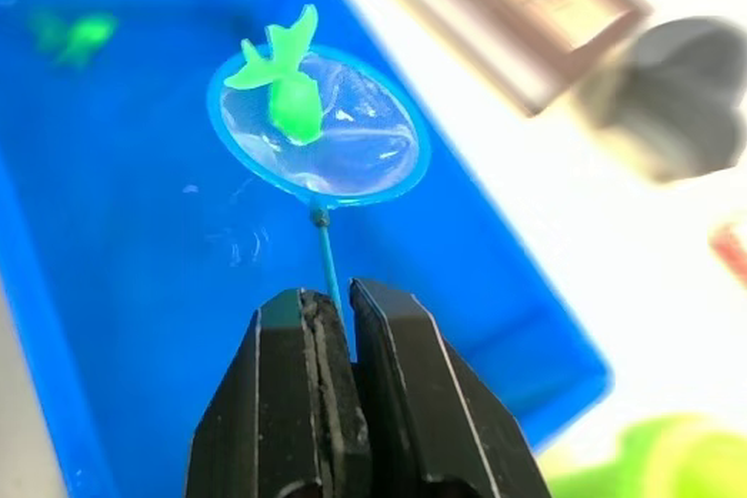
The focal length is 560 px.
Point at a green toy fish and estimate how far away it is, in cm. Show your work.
Position in the image: (297, 110)
Endpoints: (227, 77), (306, 74)
Apparent span = sqrt((306 - 227)^2 + (77 - 74)^2) = 79 px
Physical span: about 2.7 cm
Distance = focal length * physical span / apparent span = 560 * 2.7 / 79 = 19.1 cm
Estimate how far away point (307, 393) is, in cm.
6.3
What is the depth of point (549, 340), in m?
0.221
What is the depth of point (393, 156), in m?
0.182
